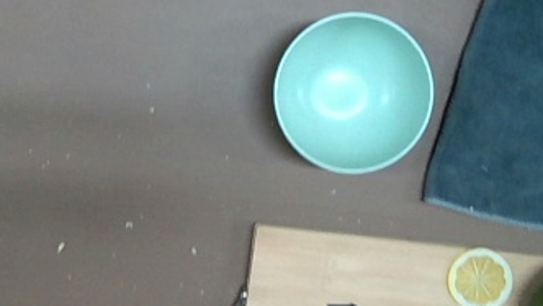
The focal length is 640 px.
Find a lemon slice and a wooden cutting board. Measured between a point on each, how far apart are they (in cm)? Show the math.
Lemon slice: at (480, 275), depth ≈ 56.3 cm
Wooden cutting board: at (305, 272), depth ≈ 56.5 cm
Offset in the image plane ≈ 15.7 cm
Depth offset = 56.5 − 56.3 = 0.2 cm
Straight-line distance = √(offset in the image plane² + depth offset²) = √(15.7² + 0.2²) = 15.7 cm
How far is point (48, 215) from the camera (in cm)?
57.8
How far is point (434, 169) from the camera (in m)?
0.570
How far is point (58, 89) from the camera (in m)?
0.574
